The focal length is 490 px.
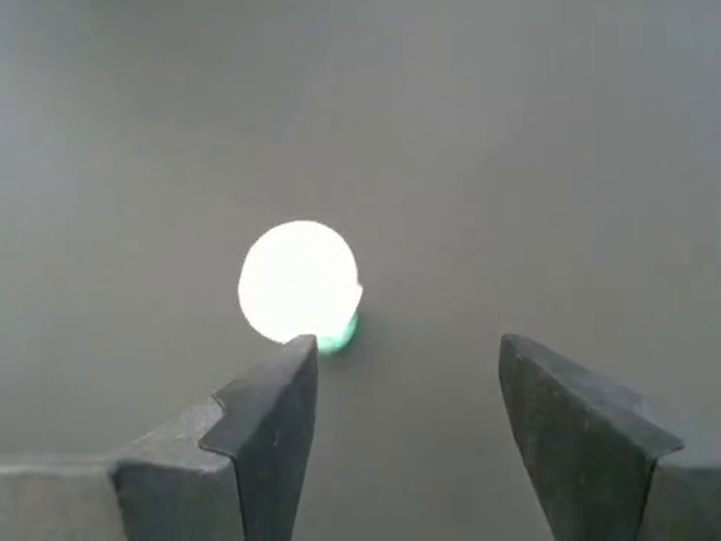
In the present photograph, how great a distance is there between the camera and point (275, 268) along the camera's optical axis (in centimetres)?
11.6

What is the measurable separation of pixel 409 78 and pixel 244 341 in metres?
0.125

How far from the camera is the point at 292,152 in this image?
193 mm

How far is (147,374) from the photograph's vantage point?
17.1 cm

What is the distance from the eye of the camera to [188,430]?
2.47 inches

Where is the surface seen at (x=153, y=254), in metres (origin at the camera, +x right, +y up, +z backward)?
(-0.078, 0.006, -0.182)

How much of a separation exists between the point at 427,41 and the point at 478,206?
77 mm

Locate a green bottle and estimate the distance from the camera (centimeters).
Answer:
(302, 286), 11.6 centimeters

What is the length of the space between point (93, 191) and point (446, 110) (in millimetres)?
144

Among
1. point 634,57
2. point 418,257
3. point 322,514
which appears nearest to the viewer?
point 322,514

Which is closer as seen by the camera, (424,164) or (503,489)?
(503,489)

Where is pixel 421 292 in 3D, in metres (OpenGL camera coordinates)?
(0.022, -0.008, -0.179)

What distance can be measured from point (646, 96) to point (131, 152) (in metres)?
0.211

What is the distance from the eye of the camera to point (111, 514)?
0.036 m

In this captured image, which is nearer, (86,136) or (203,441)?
(203,441)

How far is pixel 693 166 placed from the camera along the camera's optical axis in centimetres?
19.3

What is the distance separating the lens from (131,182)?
190mm

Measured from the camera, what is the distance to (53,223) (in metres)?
0.185
